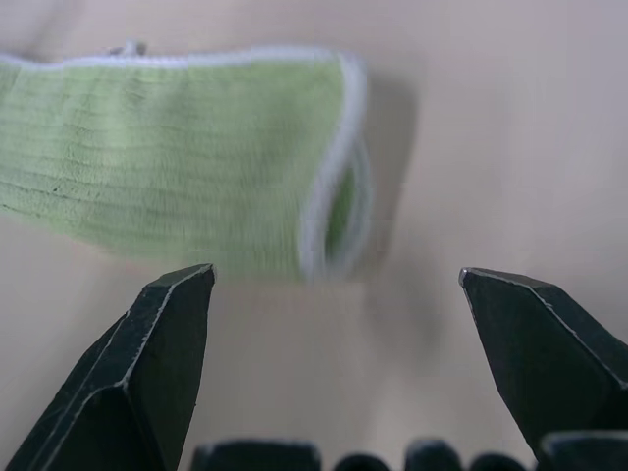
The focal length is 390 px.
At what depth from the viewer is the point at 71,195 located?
0.20 meters

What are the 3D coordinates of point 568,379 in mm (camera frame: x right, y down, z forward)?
(44, 24, 65)

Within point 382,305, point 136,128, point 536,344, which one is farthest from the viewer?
point 136,128

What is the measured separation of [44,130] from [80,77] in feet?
0.13

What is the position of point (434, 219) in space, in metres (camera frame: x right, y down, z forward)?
(0.048, -0.006, 0.148)

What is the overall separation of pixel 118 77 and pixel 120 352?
212mm

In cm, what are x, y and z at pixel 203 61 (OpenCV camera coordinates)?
(-5.7, -9.3, 20.7)

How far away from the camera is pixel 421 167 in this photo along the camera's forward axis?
6.17 inches

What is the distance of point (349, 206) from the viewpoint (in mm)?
157

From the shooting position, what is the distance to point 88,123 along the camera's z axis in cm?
21.4

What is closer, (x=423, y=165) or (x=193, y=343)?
(x=193, y=343)

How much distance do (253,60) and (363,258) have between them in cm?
11.6

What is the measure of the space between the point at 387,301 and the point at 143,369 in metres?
0.10

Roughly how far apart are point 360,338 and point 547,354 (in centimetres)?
7.7

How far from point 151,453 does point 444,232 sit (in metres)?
0.12

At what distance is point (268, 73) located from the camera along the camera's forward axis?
0.611 feet

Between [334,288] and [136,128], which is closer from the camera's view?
[334,288]

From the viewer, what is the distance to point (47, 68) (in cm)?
25.7

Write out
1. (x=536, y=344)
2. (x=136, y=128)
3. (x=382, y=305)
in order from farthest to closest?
(x=136, y=128)
(x=382, y=305)
(x=536, y=344)

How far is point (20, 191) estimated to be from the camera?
223 millimetres

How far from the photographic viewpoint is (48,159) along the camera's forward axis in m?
0.22

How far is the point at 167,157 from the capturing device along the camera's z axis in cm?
18.3

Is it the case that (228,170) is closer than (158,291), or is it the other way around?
(158,291)
